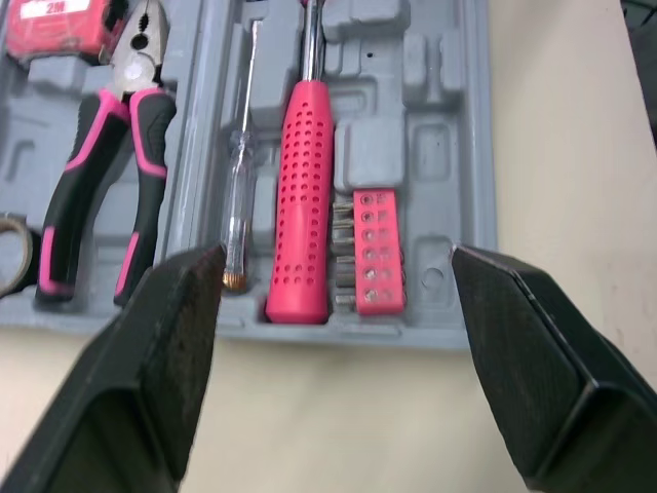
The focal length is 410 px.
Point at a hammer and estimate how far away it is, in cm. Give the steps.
Position in the image: (302, 194)
Opposite edges: (280, 161), (333, 163)
Size in the image = √((333 - 280)² + (163 - 161)²) = 53 px
True size ≈ 2.2 cm
Distance = focal length · true size / size in the image = 410 · 2.2 / 53 = 17.0 cm
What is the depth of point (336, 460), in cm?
15.1
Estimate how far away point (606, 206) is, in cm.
15.2
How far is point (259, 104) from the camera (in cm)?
17.5
